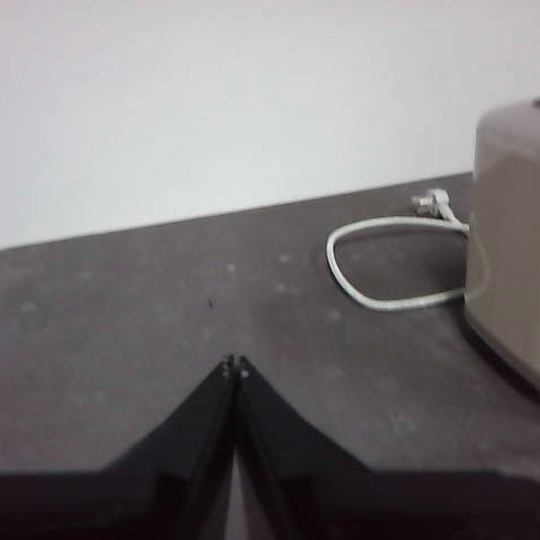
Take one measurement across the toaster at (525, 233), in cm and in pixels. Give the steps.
Actual span: about 18.9 cm
Edges: (525, 102), (525, 378)
Span in pixels = 378 - 102 = 276 px
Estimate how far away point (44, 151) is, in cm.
71.7
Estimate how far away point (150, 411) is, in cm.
39.9
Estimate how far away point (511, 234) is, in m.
0.331
